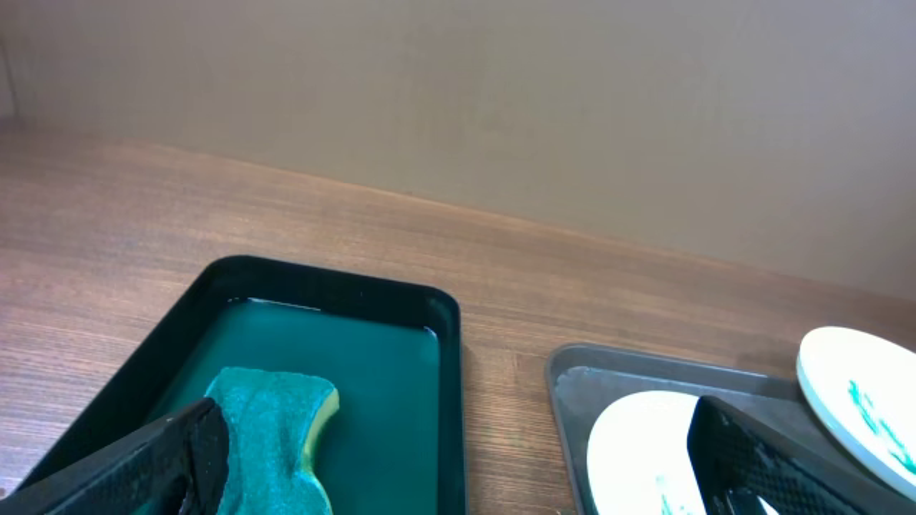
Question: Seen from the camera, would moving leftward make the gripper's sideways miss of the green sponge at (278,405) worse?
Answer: no

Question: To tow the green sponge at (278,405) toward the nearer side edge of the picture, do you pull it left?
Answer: yes

